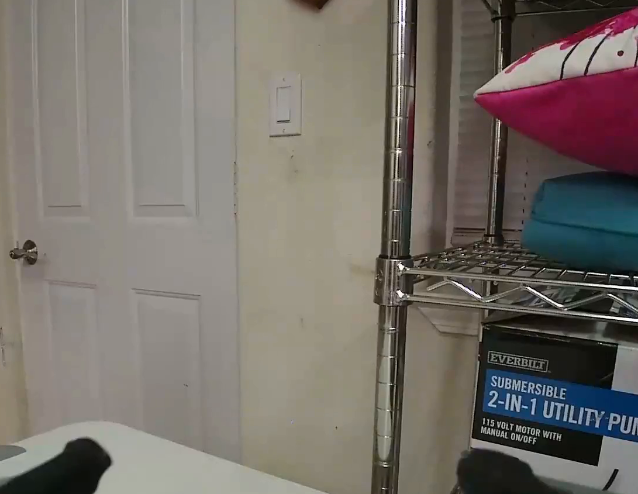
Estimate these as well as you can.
Range to the spot at 297,251 (metres)? Reply in plain English. -> That's 1.129 m.
Range to the spot at 190,86 (metres)? Reply in plain English. -> That's 1.234 m.
Range to the spot at 608,161 (metres)? Reply in plain English. -> That's 0.506 m.
Range to the spot at 234,65 (metres)? Reply in plain English. -> That's 1.168 m.
Range to the spot at 185,313 (metres)? Reply in plain English. -> That's 1.286 m.
Range to the spot at 432,383 (metres)? Reply in plain English. -> That's 1.012 m.
